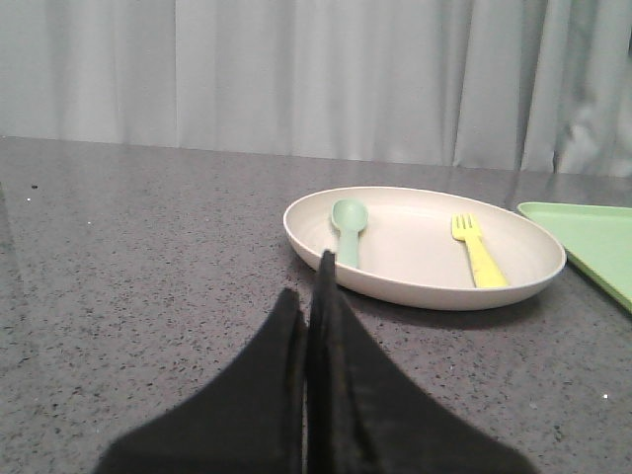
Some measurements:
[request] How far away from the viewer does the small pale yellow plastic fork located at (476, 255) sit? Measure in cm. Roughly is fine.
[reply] Depth: 40 centimetres.
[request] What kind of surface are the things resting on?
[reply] A dark speckled stone-like countertop
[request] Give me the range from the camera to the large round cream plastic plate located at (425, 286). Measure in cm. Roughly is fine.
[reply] That's 30 centimetres.
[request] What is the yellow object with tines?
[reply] A fork
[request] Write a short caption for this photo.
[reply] A green spoon and a yellow fork rest in a round cream dish on a speckled countertop.
